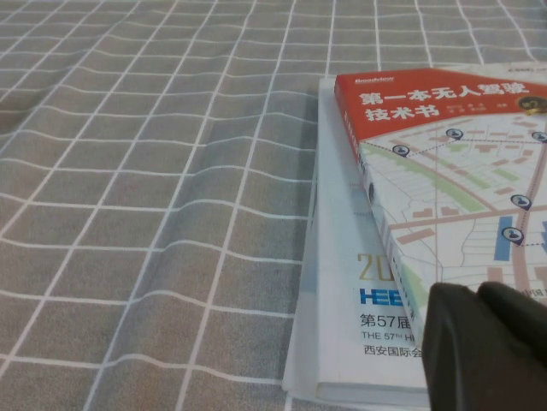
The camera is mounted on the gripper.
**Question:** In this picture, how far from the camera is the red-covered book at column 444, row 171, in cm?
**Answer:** 31.2 centimetres.

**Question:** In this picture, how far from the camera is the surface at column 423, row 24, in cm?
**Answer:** 56.7 centimetres.

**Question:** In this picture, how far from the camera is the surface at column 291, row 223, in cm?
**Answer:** 32.8 centimetres.

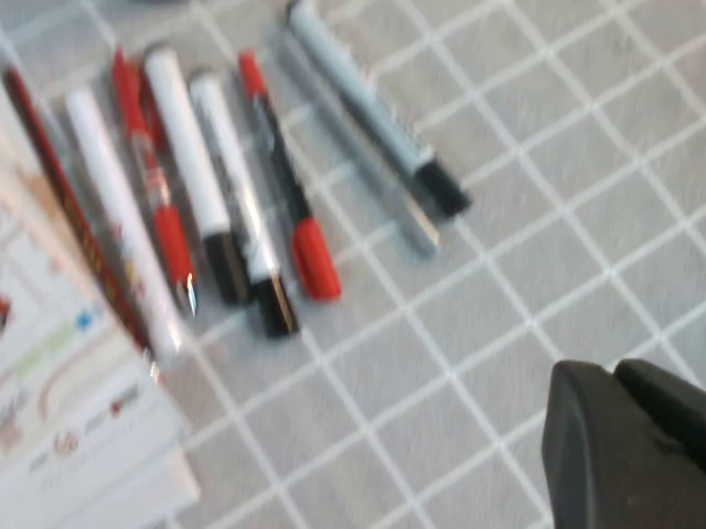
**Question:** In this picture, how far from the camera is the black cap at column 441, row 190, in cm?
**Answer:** 32.3 centimetres.

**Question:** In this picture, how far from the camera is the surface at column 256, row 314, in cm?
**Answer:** 31.9 centimetres.

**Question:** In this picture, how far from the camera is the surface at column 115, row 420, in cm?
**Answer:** 29.2 centimetres.

